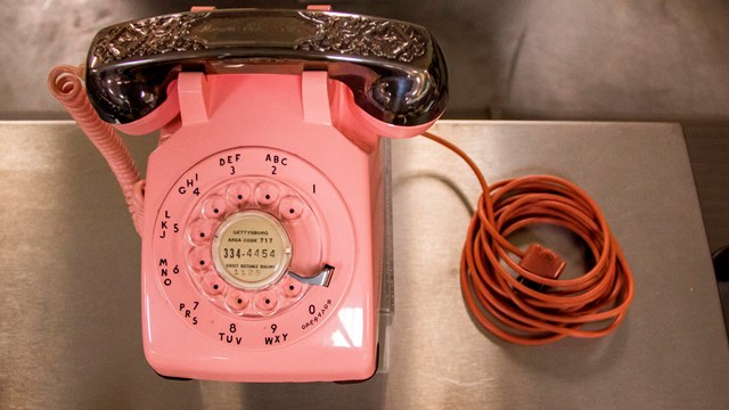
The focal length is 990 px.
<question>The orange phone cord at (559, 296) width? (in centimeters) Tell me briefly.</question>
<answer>To grasp the orange phone cord at (559, 296), the gripper must open about 11.9 cm.</answer>
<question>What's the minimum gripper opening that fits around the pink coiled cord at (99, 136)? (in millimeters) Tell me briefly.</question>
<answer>The real width of the pink coiled cord at (99, 136) is roughly 17 mm.</answer>
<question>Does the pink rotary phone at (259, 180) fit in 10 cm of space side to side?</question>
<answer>nope</answer>
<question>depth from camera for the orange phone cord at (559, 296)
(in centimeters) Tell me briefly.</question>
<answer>Measured from the camera, the orange phone cord at (559, 296) is 70.6 cm away.</answer>
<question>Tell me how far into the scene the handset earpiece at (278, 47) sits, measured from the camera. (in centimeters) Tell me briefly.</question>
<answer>In this image, the depth of the handset earpiece at (278, 47) is roughly 58.9 cm.</answer>
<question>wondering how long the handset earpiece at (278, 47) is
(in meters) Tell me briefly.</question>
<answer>From one end to the other, the handset earpiece at (278, 47) is roughly 0.215 m.</answer>
